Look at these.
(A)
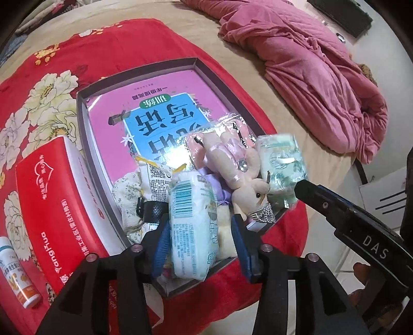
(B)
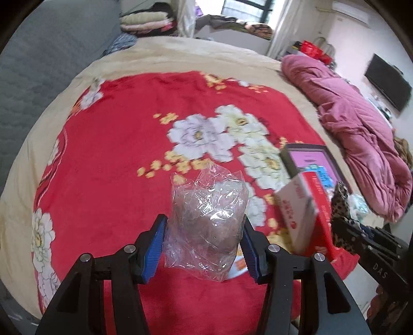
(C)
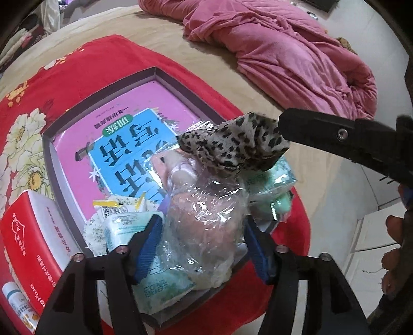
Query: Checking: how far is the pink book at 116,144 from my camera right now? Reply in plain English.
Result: 7.4 in from the camera.
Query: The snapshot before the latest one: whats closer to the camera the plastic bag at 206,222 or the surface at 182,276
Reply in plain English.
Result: Pretty sure it's the plastic bag at 206,222.
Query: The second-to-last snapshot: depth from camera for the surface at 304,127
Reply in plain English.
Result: About 20.3 in from the camera.
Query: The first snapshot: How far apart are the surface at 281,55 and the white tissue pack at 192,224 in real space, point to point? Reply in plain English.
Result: approx 16.4 in
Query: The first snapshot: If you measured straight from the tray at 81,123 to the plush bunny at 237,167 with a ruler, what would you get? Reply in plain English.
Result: I'd say 8.1 in.
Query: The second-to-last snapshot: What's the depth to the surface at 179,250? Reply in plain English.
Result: 3.5 in from the camera.
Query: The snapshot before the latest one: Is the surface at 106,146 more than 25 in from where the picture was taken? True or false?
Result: false
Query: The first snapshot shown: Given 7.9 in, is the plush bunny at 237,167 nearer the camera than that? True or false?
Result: true
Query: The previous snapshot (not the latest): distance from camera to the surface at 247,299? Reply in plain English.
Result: Depth: 7.3 in.
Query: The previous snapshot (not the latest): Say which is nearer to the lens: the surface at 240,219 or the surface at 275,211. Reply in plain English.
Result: The closer one is the surface at 240,219.
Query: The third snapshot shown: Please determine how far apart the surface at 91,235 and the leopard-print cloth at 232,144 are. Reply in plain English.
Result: Roughly 5.6 in in a straight line.
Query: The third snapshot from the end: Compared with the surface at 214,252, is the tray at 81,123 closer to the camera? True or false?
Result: false
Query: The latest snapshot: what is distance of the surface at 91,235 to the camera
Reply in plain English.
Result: Depth: 4.4 in.
